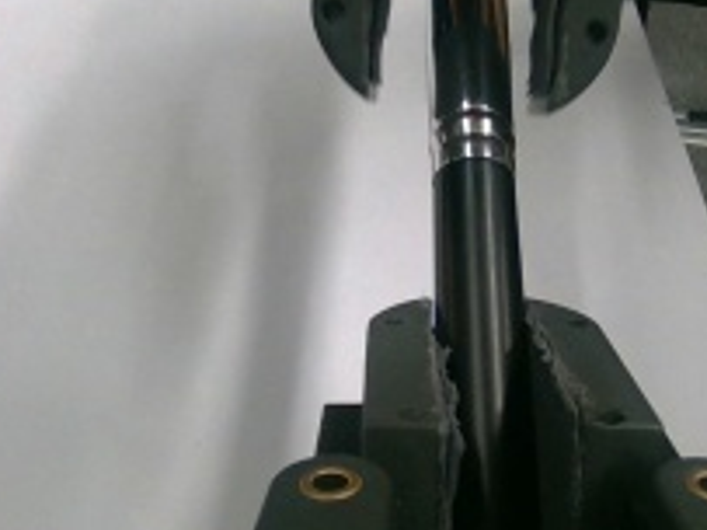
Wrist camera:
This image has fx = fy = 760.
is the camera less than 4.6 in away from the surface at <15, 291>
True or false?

false

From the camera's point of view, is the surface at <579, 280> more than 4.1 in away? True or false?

true

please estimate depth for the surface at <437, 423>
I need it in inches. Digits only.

3.0

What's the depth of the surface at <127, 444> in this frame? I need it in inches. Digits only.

7.2

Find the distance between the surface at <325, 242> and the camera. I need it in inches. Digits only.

9.1

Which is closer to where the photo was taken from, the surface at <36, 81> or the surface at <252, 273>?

surface at <252, 273>

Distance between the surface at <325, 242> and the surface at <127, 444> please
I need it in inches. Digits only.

3.3

